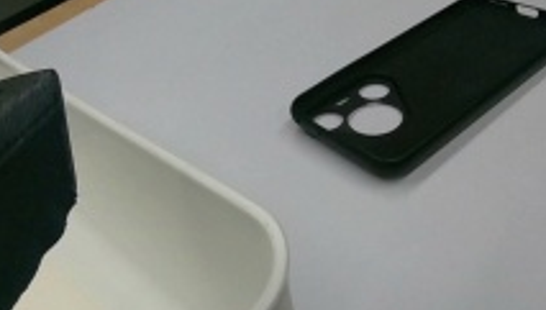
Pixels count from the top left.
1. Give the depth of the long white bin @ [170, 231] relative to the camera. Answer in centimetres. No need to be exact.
18
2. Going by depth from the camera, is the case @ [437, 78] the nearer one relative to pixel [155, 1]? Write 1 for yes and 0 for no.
1
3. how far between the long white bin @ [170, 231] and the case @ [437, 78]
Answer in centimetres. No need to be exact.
20
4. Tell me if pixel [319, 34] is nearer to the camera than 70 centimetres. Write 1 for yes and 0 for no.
1
